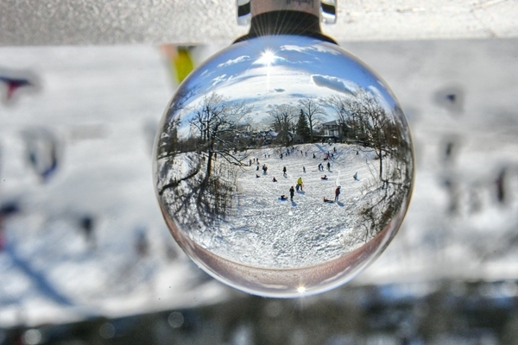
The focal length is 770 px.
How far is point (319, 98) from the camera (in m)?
0.230
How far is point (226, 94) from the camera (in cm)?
23.3
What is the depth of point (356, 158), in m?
0.234
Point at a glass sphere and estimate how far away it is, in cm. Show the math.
Pixel: (283, 165)
Endpoints: (275, 294), (291, 35)
Size in pixels = sqrt((291 - 275)^2 + (294 - 35)^2) = 259 px
Actual size: about 8.0 cm
Depth = focal length * actual size / size in pixels = 770 * 8.0 / 259 = 23.8 cm
